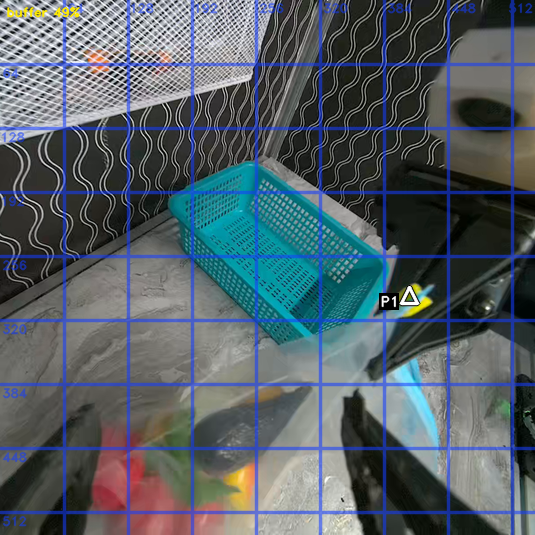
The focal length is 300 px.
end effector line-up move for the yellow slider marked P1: 3 inches to the right and 1 inch up
